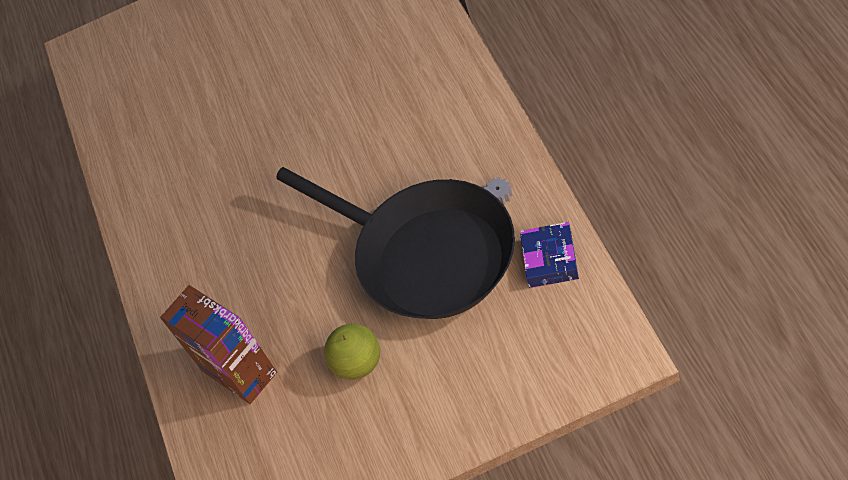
**Question:** How far into the scene is the gear at (500, 189), counting from the camera?
**Answer:** 2.05 m

**Question:** What's the distance from my viewpoint to the box at (219, 343)?
**Answer:** 1.84 m

**Question:** How far is the pan at (426, 245) from where the picture was taken?
**Answer:** 2.05 m

**Question:** Depth check: which is nearer the camera, pixel (464, 222) or pixel (822, 460)?
**Answer:** pixel (464, 222)

**Question:** Which of pixel (399, 287) and pixel (739, 24) is the camera farther from?
**Answer:** pixel (739, 24)

